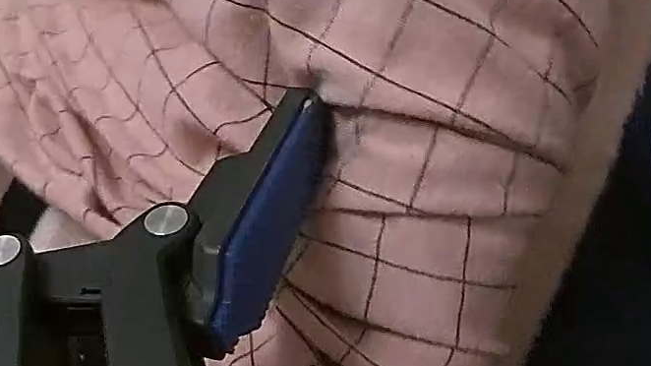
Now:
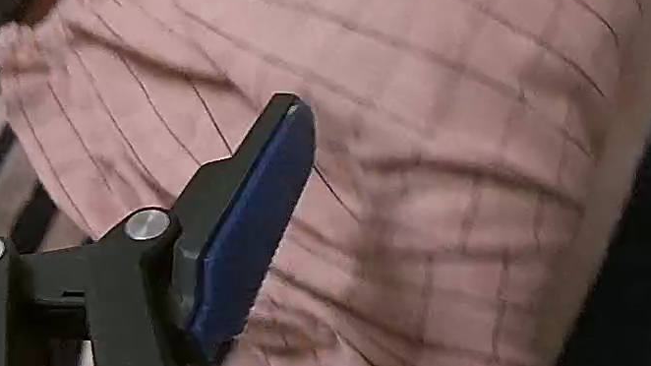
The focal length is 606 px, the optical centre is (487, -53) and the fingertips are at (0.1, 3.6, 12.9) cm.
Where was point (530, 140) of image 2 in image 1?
[503, 84]
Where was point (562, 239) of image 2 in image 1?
[538, 204]
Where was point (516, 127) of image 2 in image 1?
[487, 68]
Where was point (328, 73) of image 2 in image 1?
out of view
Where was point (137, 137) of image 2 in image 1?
[64, 62]
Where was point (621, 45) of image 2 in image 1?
out of view
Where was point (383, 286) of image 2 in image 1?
[323, 254]
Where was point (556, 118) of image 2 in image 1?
[535, 59]
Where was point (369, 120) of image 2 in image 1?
[315, 56]
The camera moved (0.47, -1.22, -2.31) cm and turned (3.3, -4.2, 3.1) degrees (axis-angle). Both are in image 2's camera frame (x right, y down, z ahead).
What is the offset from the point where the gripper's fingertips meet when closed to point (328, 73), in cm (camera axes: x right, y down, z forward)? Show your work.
Same point in image 1: out of view, so can't triangulate
Depth: about 14.5 cm
Right of the camera = (x - centre x) * depth / focal length = (328 - 487) * 14.5 / 606 = -3.8 cm
Down from the camera = (y - centre y) * depth / focal length = (73 - (-53)) * 14.5 / 606 = 3.0 cm
From the fingertips = (right, down, depth) - fingertips = (-3.8, 3.0, 14.5) - (0.1, 3.6, 12.9) = (-3.9, -0.6, 1.6) cm
Between the fingers? no
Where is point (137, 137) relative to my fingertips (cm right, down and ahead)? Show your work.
Same point in image 1: (64, 62)
Lens distortion: too large to triangulate
Depth: about 16.8 cm
Right of the camera: about -11.5 cm
Down from the camera: about 6.2 cm
From the fingertips = (right, down, depth) - fingertips = (-11.5, 6.2, 16.8) - (0.1, 3.6, 12.9) = (-11.6, 2.6, 3.9) cm
Between the fingers? no
